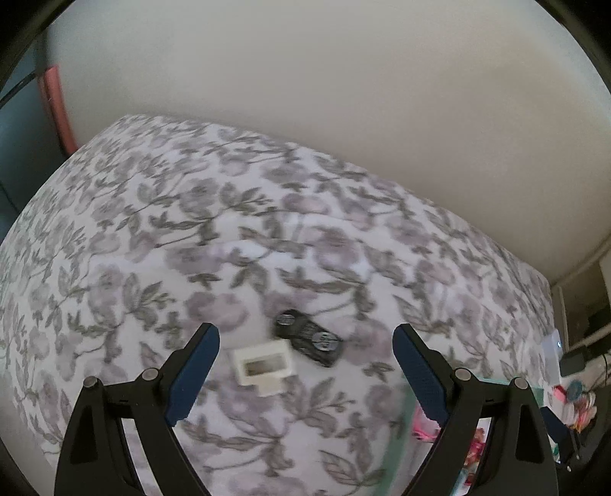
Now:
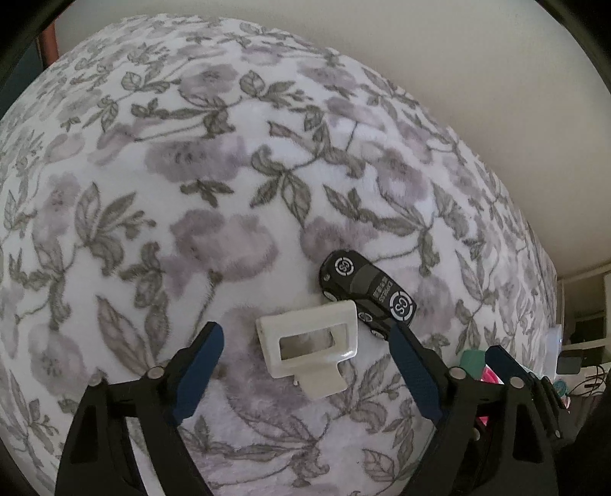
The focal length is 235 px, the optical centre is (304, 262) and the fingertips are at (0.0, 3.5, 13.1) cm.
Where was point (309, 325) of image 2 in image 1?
[262, 354]
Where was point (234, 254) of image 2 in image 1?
[222, 316]
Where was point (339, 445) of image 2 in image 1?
[298, 444]
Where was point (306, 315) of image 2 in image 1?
[260, 348]
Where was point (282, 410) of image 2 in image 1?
[252, 412]
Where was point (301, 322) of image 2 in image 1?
[257, 352]
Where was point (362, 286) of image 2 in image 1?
[294, 330]
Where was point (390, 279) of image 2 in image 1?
[313, 324]
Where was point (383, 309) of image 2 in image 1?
[311, 344]
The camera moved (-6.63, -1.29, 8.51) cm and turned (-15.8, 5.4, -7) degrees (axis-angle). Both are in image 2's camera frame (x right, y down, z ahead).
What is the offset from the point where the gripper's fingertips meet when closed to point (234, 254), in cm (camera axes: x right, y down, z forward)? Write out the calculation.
Match in image 1: (222, 316)
Lens distortion: too large to triangulate
Depth ≈ 14.0 cm
Right of the camera = (x - centre x) * depth / focal length = (234 - 304) * 14.0 / 235 = -4.2 cm
Down from the camera = (y - centre y) * depth / focal length = (254 - 262) * 14.0 / 235 = -0.5 cm
Offset = (right, down, depth) - fingertips = (-4.2, -0.5, 14.0) - (0.0, 3.5, 13.1) = (-4.2, -4.0, 0.9) cm
If I closed now, would that point be between the fingertips? no
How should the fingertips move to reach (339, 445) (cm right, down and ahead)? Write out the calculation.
Match in image 1: (298, 444)
Lens distortion: noticeable, but triangulation still works here
With the camera's turn undone = (298, 444) rotated by (15.8, -5.4, 7) degrees = (263, 355)
Disparity in y = 355 - 445 = -90 px
Pixels from centre = 355 - 262 = 93 px
Depth = (focal length * move down - pixels from centre * move ahead) / disparity = (235 * (-1.29) - 93 * 8.51) / (-90) = (-303.15 - 791.43) / (-90) = -1094.58 / (-90) = 12.2 cm
Right of the camera ≈ 2.3 cm
Down from the camera ≈ 12.5 cm
Offset = (right, down, depth) - fingertips = (2.3, 12.5, 12.2) - (0.0, 3.5, 13.1) = (2.3, 9.0, -0.9) cm
If I closed now, would that point be between the fingertips? no
